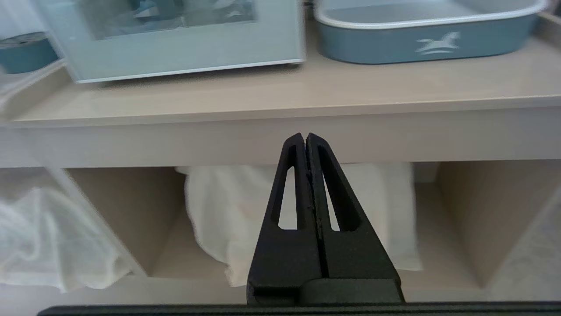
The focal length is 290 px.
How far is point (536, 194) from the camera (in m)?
0.49
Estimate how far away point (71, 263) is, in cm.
75.8
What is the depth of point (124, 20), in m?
0.41
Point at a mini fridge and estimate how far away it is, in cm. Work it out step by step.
Location: (175, 56)
Edges: (52, 41), (304, 41)
Apparent span = 304 - 52 = 252 px
Physical span: about 37.6 cm
Depth = focal length * physical span / apparent span = 290 * 37.6 / 252 = 43.3 cm
